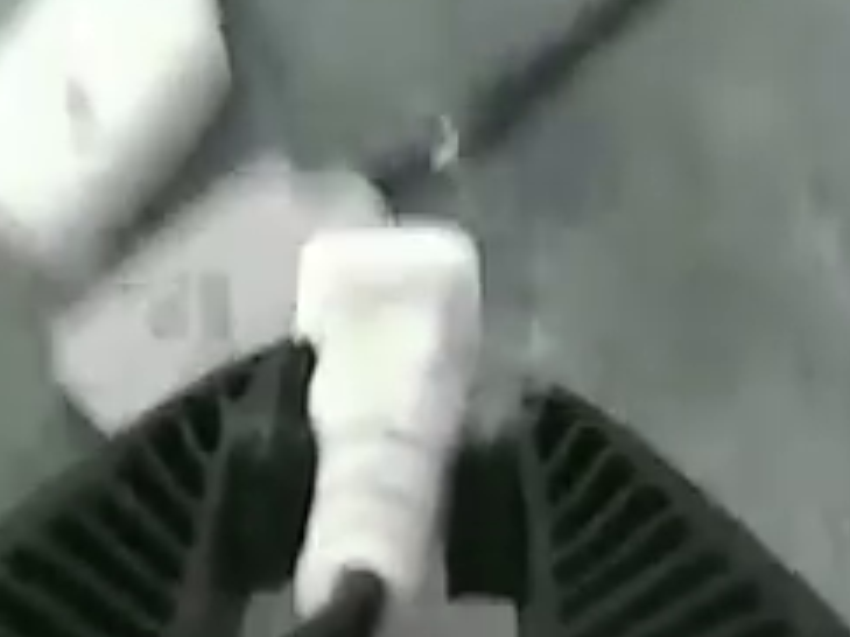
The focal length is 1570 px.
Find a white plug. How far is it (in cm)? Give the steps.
Location: (50, 141)
Opposite edges: (11, 19), (172, 169)
Apparent span = sqrt((172 - 11)^2 + (169 - 19)^2) = 220 px
Physical span: about 3.7 cm
Depth = focal length * physical span / apparent span = 1570 * 3.7 / 220 = 26.4 cm
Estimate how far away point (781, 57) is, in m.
0.273
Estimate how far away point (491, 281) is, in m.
0.265
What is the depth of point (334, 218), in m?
0.254
